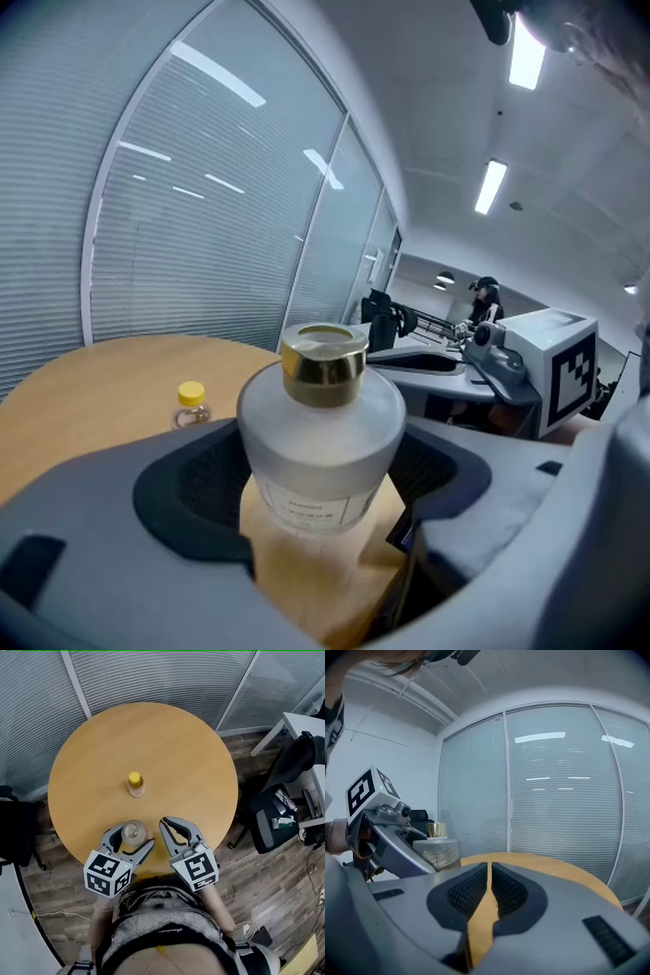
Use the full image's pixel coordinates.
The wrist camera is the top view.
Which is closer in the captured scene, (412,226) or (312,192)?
(312,192)

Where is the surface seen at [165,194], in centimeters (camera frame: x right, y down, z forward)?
(-55.7, -46.0, 47.4)

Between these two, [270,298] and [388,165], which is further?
[388,165]

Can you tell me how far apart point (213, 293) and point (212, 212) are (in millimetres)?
356

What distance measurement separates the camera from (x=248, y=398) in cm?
8.4

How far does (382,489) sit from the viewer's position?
0.331 metres

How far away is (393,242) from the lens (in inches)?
131.48

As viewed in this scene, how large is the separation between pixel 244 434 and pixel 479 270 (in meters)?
4.525

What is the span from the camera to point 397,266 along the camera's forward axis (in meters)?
3.976

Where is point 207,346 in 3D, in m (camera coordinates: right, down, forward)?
(-0.461, 0.088, 0.679)

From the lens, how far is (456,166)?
2064 millimetres

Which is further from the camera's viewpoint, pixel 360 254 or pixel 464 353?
pixel 360 254

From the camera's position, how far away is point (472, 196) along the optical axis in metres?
2.486

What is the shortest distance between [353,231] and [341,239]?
10.10 inches

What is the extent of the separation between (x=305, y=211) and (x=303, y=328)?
1.267 metres

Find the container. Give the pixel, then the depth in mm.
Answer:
(323, 426), 69 mm

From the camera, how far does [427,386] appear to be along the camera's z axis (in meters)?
0.116

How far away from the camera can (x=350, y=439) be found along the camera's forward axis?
0.221 feet
